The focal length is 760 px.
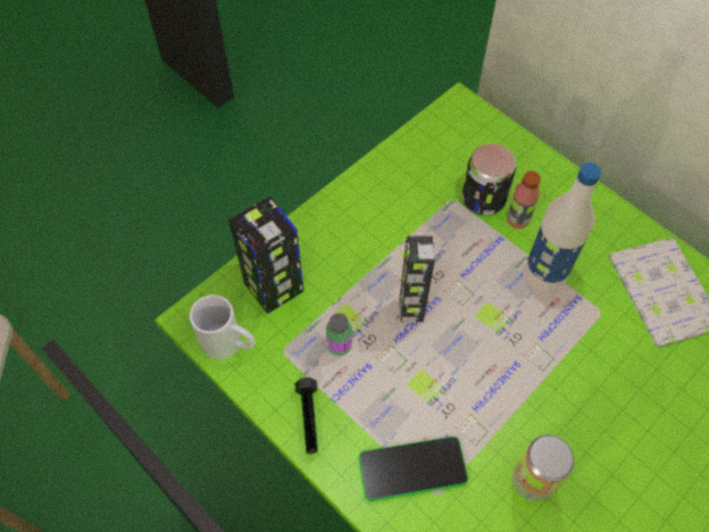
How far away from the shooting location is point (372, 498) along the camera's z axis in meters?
1.134

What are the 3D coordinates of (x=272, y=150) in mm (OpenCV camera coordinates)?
(-285, -399, 2648)

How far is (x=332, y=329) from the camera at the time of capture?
119.3 centimetres

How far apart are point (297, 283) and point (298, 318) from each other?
6.1cm

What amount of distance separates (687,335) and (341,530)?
110.9 cm

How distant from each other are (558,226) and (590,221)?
0.049 meters

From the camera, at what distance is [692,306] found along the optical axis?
4.261 ft

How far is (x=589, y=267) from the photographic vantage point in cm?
134.8

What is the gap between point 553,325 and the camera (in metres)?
1.289

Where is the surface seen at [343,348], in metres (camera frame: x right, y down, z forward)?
(-0.017, 0.134, 1.236)

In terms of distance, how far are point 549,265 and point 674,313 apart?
0.248 meters

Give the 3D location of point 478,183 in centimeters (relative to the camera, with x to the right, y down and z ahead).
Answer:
(21.8, -14.4, 132.7)

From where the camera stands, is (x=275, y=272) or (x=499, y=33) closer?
(x=275, y=272)

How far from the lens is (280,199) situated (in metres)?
2.543

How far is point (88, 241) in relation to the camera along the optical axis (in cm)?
245.6

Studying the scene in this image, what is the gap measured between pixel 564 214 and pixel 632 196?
1.573 feet

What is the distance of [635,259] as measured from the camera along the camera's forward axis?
52.99 inches

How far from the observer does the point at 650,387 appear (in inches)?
48.56

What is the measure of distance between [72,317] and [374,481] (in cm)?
147.5
